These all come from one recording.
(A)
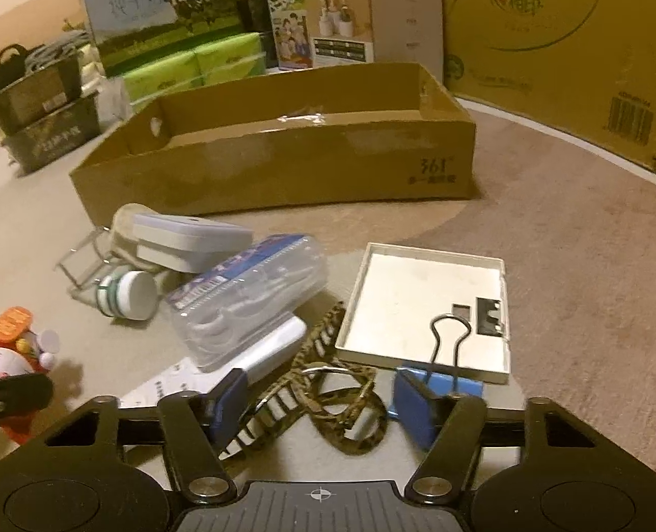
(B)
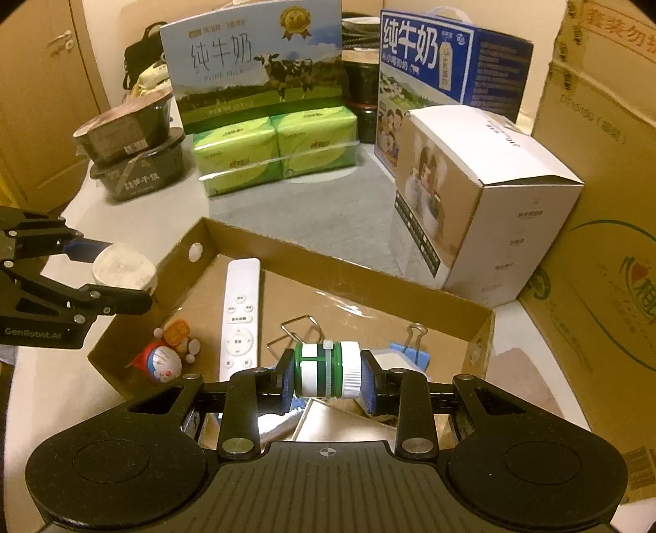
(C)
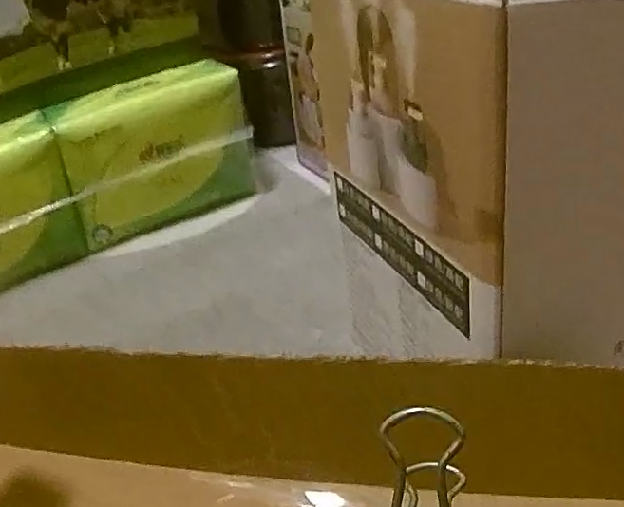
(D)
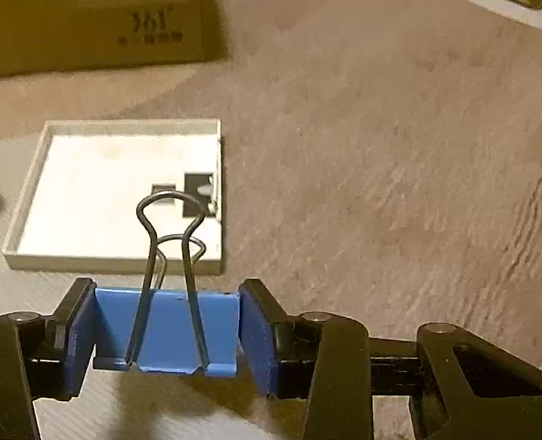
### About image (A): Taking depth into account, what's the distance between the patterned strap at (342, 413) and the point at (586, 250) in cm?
Around 21.1 cm.

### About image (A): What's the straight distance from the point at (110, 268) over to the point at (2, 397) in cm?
Approximately 16.3 cm.

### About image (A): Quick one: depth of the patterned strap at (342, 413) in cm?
14.9 cm from the camera.

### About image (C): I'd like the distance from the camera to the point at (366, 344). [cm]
It's about 33.2 cm away.

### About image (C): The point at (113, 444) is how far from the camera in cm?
Looks like 28.4 cm.

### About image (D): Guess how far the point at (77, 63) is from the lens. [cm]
About 30.4 cm.

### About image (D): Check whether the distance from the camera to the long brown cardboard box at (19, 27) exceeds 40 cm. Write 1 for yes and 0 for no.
0

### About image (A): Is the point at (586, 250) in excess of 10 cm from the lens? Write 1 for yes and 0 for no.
1

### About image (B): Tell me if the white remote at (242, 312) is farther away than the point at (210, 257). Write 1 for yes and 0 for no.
0

